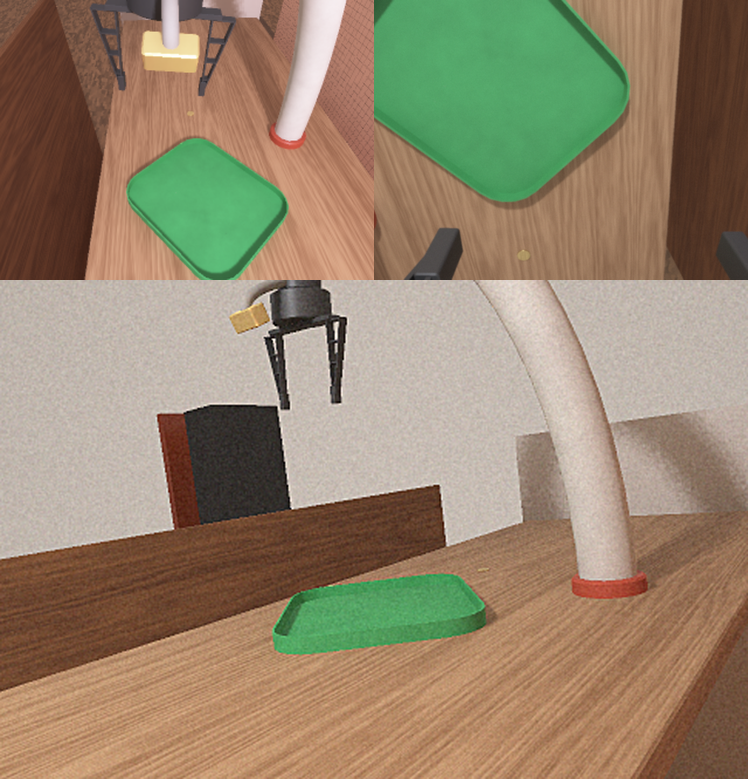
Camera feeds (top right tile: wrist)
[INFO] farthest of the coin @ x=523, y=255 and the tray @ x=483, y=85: coin
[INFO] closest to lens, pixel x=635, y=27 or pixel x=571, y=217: pixel x=635, y=27
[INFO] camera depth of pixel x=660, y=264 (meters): 0.522
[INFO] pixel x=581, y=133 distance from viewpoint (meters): 0.407
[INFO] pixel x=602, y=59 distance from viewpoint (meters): 0.368
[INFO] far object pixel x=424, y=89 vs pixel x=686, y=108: pixel x=686, y=108
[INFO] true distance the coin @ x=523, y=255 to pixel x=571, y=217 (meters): 0.102
